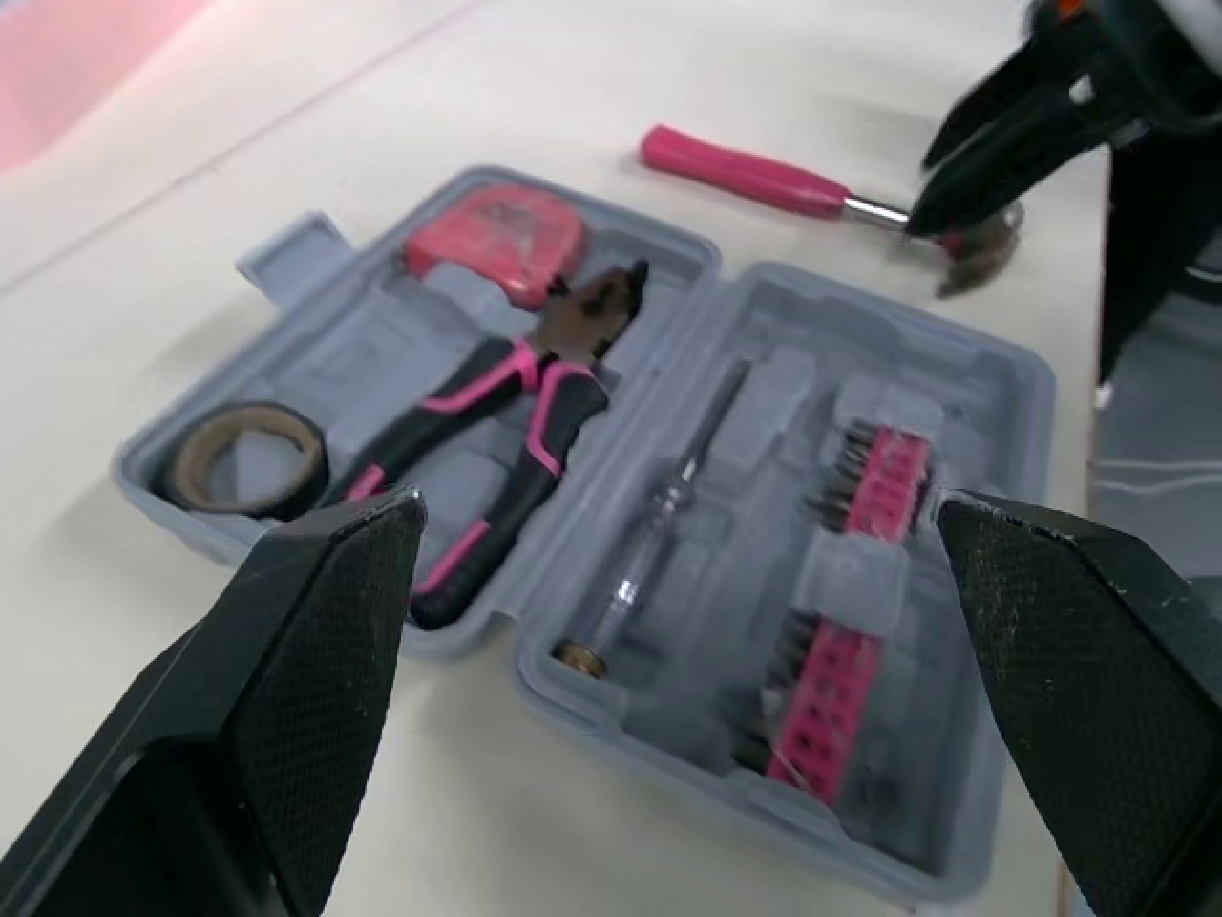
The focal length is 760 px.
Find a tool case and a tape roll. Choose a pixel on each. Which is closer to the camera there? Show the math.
Tool case: pixel (367, 335), depth ≈ 26.3 cm
Tape roll: pixel (214, 434), depth ≈ 22.8 cm
Depths: 22.8 < 26.3
Closer to the camera: tape roll
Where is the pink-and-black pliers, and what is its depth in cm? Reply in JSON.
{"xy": [548, 363], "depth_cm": 25.8}
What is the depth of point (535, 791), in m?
0.178
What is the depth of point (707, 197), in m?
0.351
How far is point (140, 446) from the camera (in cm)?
21.5
